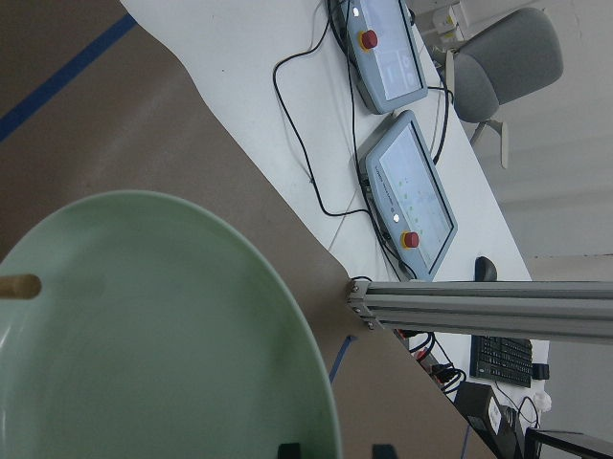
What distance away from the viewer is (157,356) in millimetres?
197

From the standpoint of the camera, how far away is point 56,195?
0.308 meters

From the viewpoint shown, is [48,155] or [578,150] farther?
[578,150]

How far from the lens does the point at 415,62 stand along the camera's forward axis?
0.899m

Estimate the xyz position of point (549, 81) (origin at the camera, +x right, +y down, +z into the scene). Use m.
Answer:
(0.899, -0.559, 1.649)

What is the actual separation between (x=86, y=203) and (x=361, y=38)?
26.18 inches

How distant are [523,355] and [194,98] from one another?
1.283m

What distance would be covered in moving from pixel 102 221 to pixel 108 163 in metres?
0.156

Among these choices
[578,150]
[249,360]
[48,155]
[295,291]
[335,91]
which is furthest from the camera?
[578,150]

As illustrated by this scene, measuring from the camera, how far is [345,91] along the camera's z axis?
76.3cm

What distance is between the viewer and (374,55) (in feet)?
2.538

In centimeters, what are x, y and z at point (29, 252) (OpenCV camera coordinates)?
(-12.1, 0.9, 19.4)

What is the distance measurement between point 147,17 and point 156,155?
8.53 inches

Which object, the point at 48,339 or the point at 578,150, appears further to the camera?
the point at 578,150

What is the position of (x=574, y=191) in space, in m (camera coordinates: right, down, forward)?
(1.425, -0.216, 2.371)

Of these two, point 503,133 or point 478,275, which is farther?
point 503,133

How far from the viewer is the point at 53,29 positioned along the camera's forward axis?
1.030ft

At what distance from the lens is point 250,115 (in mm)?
594

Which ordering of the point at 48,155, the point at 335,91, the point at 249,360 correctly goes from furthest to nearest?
the point at 335,91
the point at 48,155
the point at 249,360

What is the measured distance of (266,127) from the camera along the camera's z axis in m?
0.616

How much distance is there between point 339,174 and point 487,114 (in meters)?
1.270

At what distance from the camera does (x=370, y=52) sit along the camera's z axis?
76.5cm

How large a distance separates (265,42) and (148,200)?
0.500m
